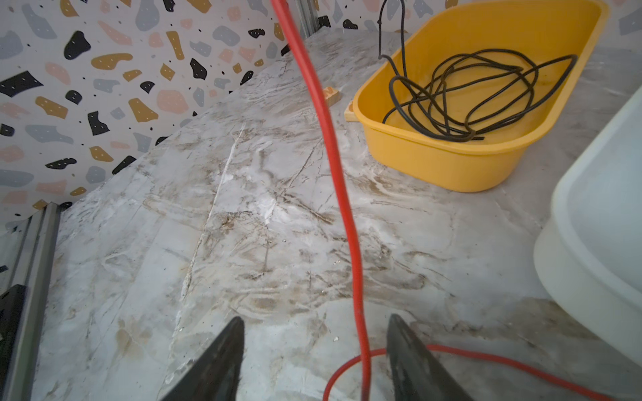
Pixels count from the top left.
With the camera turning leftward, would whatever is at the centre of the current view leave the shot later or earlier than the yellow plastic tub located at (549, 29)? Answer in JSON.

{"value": "later"}

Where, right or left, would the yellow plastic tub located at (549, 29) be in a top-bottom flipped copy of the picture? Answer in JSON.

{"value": "right"}

